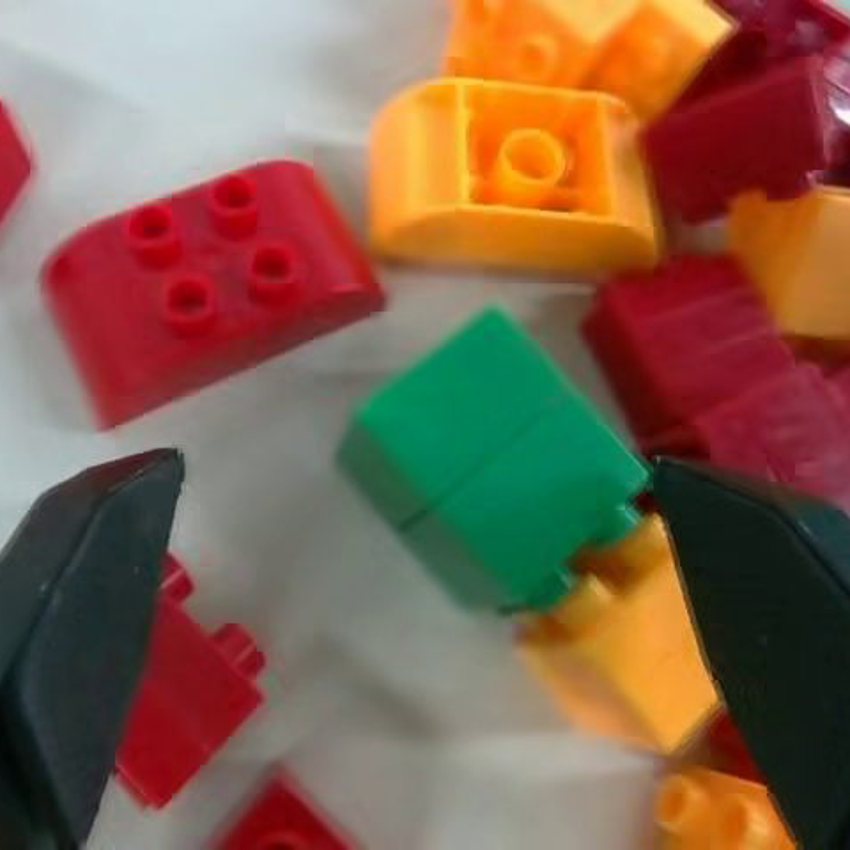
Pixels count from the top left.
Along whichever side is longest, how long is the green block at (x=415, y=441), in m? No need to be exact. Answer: The estimate for the length of the green block at (x=415, y=441) is 0.04 m.
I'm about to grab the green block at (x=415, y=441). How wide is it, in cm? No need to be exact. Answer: A gripper closing on the green block at (x=415, y=441) needs an opening of about 2 cm.
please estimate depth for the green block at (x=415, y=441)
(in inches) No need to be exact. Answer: The green block at (x=415, y=441) appears at a camera distance of 4 in.
